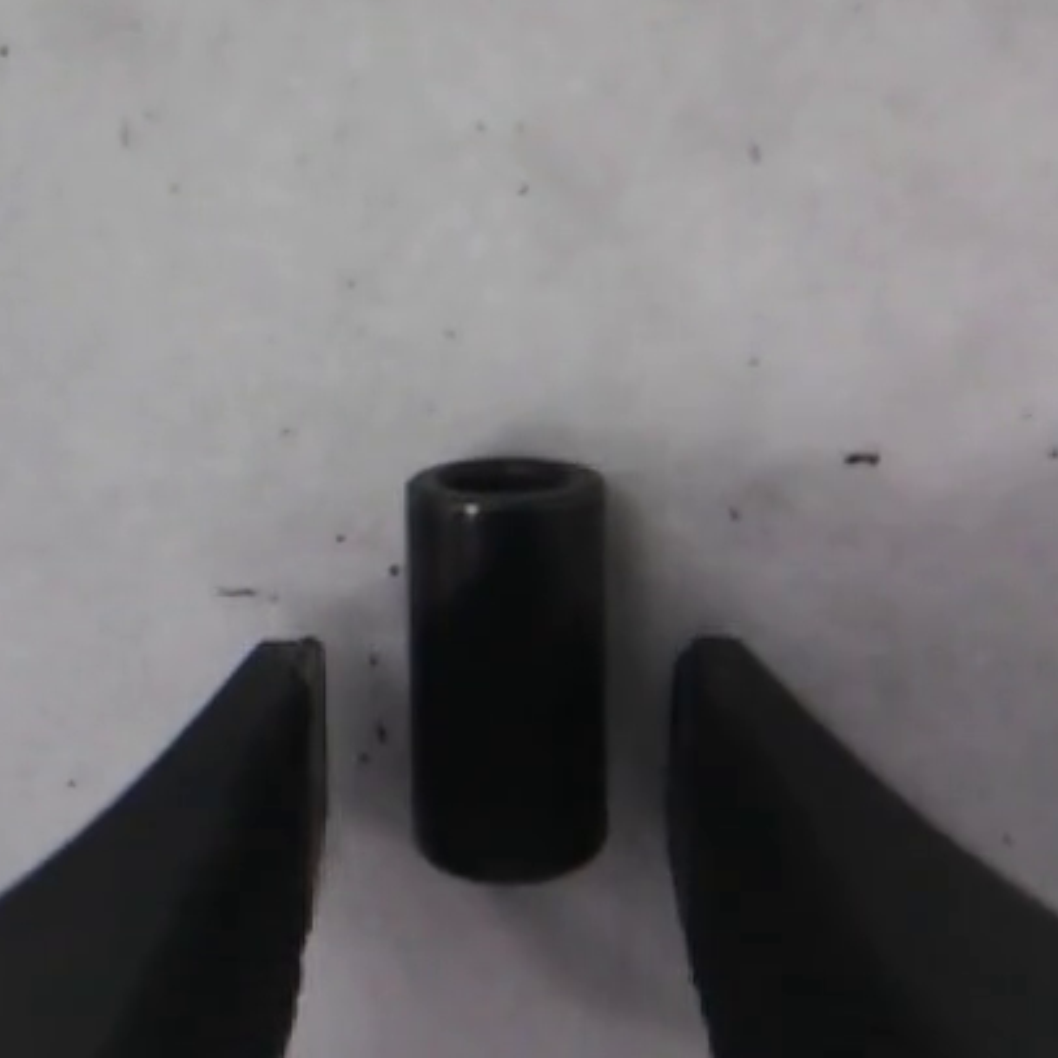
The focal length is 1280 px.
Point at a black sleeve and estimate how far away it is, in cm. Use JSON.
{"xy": [509, 671], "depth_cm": 10.7}
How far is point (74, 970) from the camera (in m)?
0.067
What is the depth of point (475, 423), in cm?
11.8
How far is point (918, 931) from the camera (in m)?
0.075
